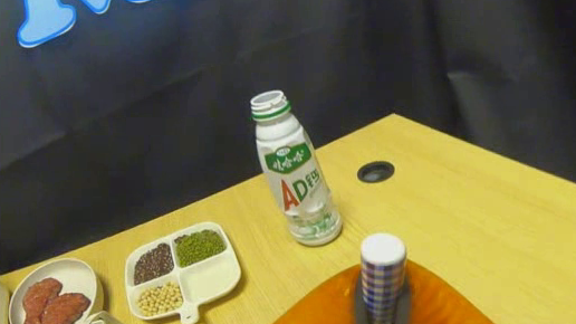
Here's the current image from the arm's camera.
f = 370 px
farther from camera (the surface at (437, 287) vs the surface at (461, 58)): The surface at (461, 58)
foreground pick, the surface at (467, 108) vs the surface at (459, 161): The surface at (459, 161)
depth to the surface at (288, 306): 13.2 in
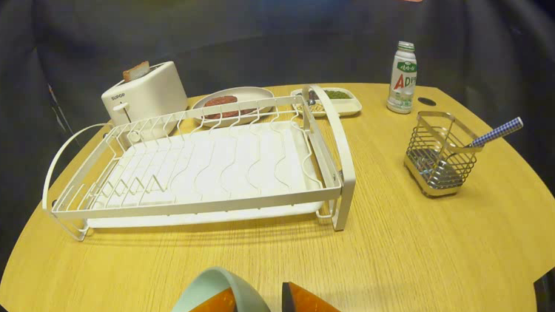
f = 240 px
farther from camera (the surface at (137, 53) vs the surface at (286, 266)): The surface at (137, 53)
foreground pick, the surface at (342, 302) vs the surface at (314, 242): The surface at (342, 302)
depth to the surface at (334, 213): 10.1 in
